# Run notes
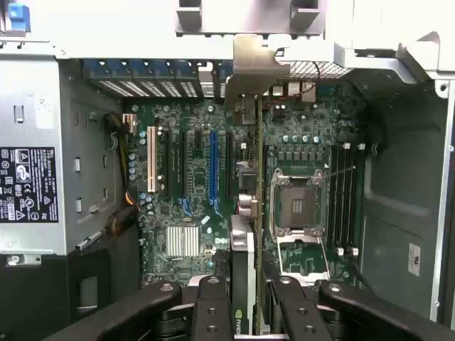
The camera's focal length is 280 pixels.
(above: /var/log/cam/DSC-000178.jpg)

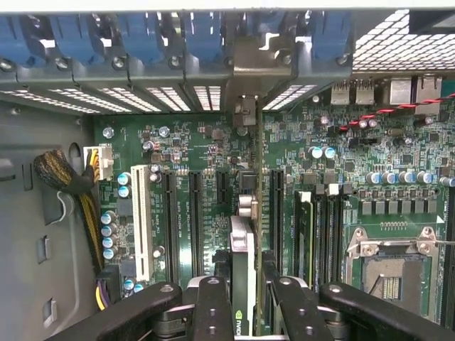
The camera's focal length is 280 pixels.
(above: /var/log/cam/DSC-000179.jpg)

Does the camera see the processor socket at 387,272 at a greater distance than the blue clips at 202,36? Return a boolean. true
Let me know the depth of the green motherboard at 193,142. 8.4 in
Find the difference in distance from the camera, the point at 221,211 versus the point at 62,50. 5.1 in
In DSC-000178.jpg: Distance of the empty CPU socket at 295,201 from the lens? 15.3 in
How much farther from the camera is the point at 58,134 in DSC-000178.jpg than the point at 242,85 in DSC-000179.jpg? 4.3 in
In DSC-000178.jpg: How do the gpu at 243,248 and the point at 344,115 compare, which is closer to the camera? the gpu at 243,248
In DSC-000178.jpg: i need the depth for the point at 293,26 14.9 in
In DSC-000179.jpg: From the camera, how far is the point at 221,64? 4.1 in
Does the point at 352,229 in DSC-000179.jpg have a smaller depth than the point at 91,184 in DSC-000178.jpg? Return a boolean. true
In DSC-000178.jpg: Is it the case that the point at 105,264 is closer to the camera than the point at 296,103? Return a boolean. true
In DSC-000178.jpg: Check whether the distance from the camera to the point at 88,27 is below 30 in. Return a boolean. true
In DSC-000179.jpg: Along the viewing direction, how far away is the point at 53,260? 6.7 in
